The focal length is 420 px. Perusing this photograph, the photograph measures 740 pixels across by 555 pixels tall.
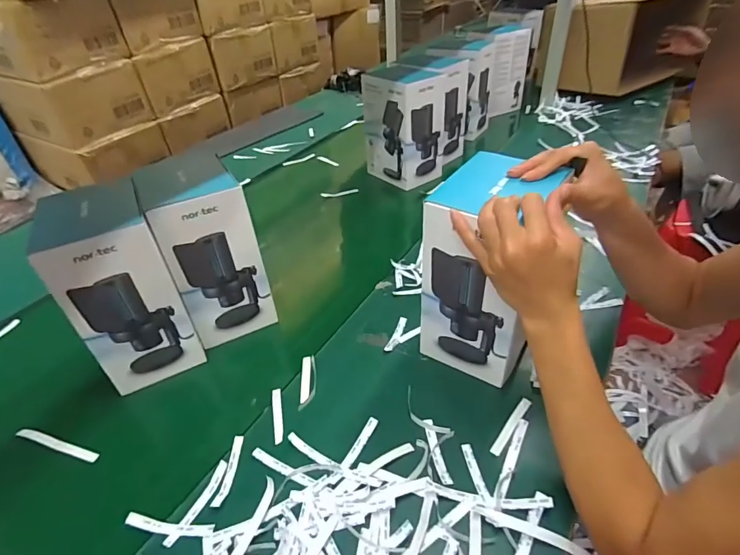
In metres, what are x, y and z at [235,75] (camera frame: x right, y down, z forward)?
(-0.463, -0.694, 1.446)

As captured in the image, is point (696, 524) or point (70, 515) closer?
point (696, 524)

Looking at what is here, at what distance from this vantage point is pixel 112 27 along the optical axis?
111.5 centimetres

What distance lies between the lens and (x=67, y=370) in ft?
2.30

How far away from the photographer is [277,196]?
178.5 cm

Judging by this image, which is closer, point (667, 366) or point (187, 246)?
point (187, 246)

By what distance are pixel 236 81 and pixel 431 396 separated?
1361 mm

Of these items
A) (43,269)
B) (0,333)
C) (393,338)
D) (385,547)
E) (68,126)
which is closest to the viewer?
(385,547)

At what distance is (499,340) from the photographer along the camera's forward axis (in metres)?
0.49

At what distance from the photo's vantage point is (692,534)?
0.32 meters

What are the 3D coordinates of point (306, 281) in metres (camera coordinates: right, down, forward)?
(-0.312, 0.018, 2.084)

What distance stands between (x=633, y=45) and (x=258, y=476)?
1475 mm

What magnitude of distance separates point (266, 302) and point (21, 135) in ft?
4.11

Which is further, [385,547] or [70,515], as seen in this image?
[70,515]

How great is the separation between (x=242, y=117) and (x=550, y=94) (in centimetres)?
104.7

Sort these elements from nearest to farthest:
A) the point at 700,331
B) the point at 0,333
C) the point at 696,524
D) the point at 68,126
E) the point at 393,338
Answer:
the point at 696,524 → the point at 393,338 → the point at 0,333 → the point at 68,126 → the point at 700,331

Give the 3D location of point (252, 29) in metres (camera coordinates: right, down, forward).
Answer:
(-0.399, -0.845, 1.436)

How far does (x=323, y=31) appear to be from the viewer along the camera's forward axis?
80.82 inches

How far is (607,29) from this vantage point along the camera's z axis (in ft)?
4.21

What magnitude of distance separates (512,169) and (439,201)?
0.304 ft

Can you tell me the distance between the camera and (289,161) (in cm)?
117.8

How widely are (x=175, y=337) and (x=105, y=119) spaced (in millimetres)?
943

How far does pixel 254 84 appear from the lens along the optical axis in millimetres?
1533
